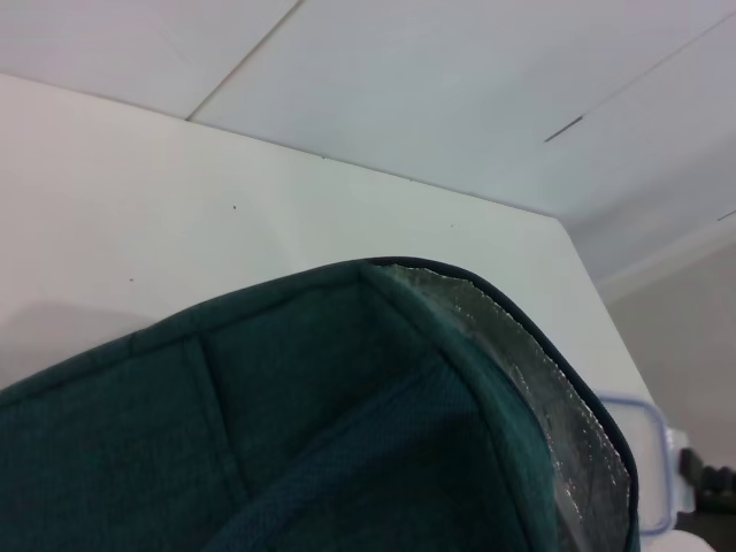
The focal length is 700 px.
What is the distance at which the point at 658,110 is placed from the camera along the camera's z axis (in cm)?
73.5

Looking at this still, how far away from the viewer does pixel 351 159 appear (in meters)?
0.62

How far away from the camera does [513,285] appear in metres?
0.76

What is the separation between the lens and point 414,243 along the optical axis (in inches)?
25.31

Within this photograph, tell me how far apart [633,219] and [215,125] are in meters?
0.74

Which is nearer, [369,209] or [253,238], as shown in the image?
[253,238]

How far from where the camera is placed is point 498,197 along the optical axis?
32.16 inches

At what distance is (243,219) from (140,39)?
5.14 inches

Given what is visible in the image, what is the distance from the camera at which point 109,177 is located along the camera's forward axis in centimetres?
41.4

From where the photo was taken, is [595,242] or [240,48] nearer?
[240,48]

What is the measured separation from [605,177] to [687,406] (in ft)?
2.41

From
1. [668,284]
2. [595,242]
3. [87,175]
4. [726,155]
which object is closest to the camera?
[87,175]

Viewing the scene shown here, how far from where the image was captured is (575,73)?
60.6cm

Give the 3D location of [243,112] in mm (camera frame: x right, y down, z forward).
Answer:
(-84, -120, 503)

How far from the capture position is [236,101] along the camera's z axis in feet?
1.61

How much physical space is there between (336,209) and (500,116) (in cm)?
18.2

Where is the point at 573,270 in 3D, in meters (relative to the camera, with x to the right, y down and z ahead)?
(0.276, -0.011, 0.914)

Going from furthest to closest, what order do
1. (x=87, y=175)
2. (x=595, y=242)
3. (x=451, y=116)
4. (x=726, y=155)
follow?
(x=595, y=242), (x=726, y=155), (x=451, y=116), (x=87, y=175)

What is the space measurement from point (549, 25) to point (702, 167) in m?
0.52

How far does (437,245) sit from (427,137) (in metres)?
0.11

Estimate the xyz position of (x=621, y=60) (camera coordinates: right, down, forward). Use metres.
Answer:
(0.225, -0.190, 0.611)

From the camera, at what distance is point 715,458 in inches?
53.56

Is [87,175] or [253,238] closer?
[87,175]
